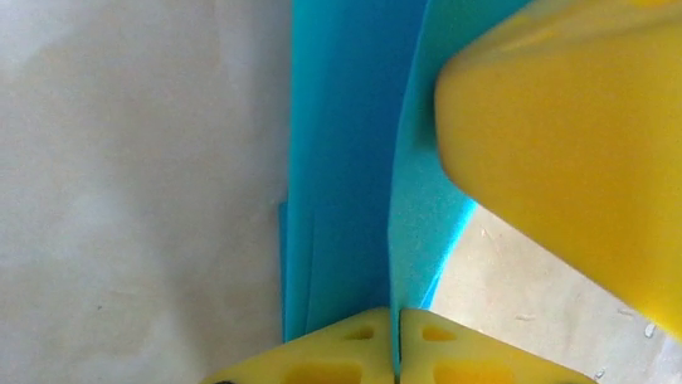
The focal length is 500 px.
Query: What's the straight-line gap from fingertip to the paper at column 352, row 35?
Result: About 5.5 centimeters.
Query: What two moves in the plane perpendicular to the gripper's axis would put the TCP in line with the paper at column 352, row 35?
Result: 0.8 centimeters left, then 5.3 centimeters up.
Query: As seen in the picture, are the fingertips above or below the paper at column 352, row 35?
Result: Below.
